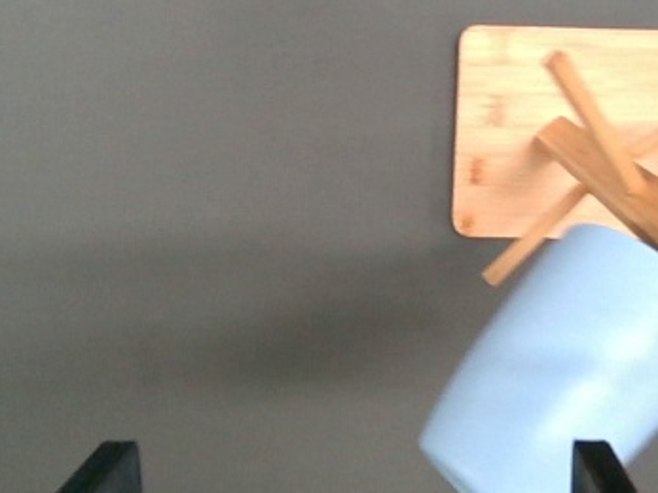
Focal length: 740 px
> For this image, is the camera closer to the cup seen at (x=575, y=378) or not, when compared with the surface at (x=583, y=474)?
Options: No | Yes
No
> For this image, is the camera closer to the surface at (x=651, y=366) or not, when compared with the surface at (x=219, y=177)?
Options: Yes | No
Yes
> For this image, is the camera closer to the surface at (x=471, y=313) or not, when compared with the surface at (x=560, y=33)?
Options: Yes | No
No
